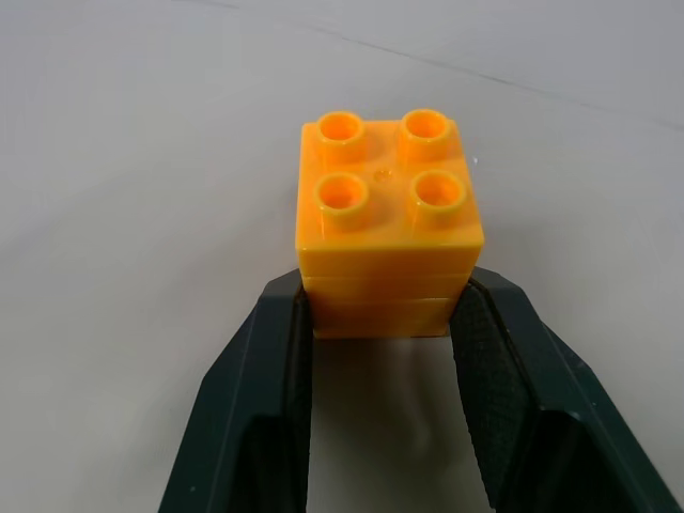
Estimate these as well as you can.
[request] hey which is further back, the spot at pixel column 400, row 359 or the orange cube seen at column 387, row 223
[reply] the spot at pixel column 400, row 359
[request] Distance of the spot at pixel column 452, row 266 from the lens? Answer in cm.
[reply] about 7.4 cm
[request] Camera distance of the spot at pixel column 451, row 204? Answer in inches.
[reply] about 2.7 in
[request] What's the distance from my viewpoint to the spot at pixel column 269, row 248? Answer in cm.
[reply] about 11.2 cm
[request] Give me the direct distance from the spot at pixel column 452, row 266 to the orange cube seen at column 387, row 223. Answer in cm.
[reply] about 1.4 cm
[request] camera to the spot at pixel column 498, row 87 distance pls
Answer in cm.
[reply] about 16.5 cm
